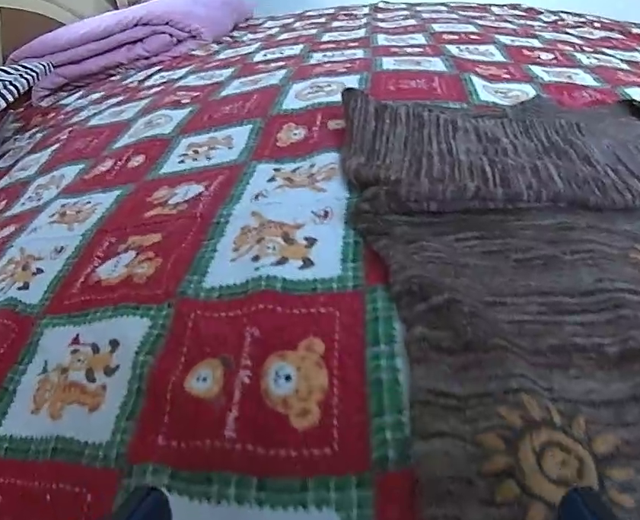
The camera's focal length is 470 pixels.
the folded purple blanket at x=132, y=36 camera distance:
86.8 cm
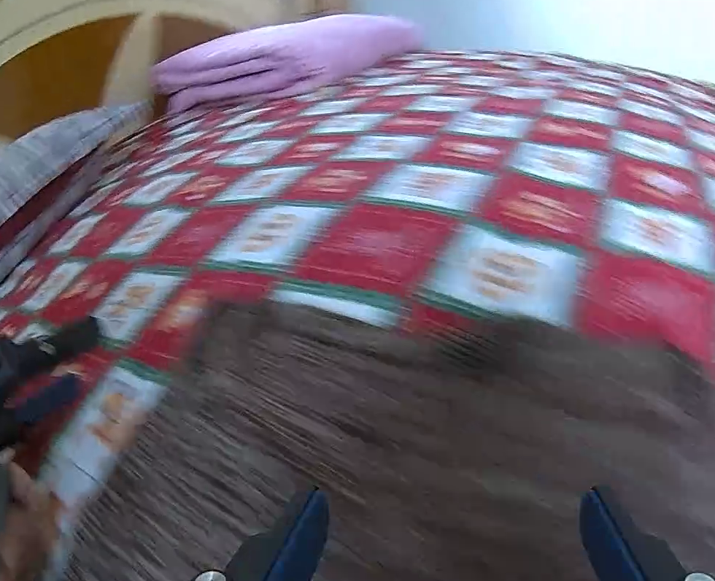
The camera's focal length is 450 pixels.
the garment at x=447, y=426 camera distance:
19.2 cm
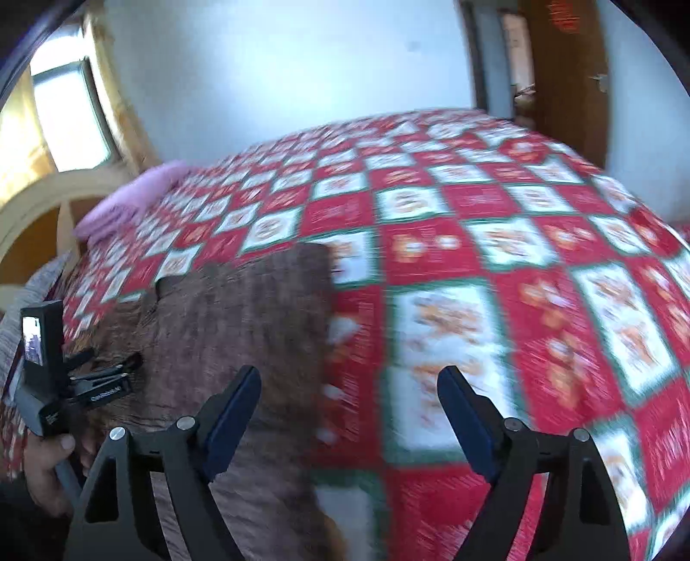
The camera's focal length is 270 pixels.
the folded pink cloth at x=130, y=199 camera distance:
73.2 cm
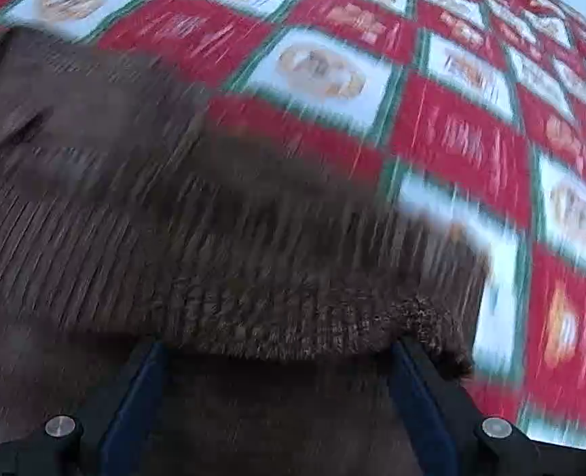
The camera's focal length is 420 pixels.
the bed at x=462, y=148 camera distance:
22.7 cm
